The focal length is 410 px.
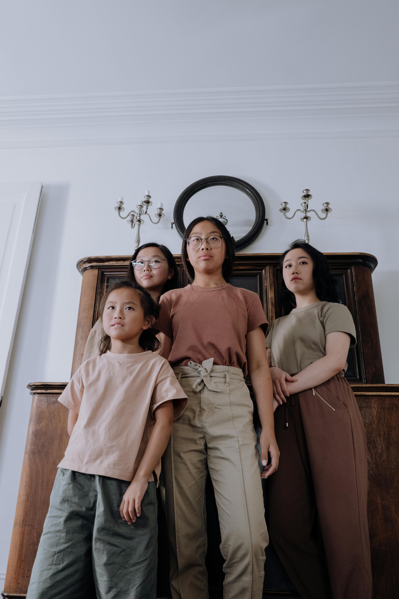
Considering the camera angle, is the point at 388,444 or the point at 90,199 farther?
the point at 90,199

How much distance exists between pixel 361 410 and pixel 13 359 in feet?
5.47

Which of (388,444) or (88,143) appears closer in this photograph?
(388,444)

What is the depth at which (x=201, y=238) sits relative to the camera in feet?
4.84

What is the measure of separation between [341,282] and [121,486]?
1350 millimetres

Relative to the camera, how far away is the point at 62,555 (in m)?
1.00

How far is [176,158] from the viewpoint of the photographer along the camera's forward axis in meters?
2.45

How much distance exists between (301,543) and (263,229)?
1494 mm

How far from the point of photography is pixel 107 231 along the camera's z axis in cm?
232

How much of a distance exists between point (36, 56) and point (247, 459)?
7.51 ft

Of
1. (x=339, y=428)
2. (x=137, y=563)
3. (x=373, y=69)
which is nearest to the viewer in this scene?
(x=137, y=563)

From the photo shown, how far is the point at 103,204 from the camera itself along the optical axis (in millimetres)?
2389

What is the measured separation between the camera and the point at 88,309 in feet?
6.37

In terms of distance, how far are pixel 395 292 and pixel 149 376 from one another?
1464 mm

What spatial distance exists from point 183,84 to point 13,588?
246 cm

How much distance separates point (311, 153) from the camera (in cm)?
240

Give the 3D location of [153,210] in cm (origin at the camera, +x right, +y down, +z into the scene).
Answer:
(-26, -50, 231)

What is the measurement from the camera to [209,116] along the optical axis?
8.18 feet

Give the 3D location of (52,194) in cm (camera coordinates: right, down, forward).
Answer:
(-87, -62, 245)

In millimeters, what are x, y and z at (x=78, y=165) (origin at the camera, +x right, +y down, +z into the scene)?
(-737, -811, 2510)

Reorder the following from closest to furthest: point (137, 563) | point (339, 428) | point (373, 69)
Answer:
point (137, 563), point (339, 428), point (373, 69)

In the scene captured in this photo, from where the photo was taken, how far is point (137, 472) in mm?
1063

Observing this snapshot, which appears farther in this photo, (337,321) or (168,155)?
(168,155)
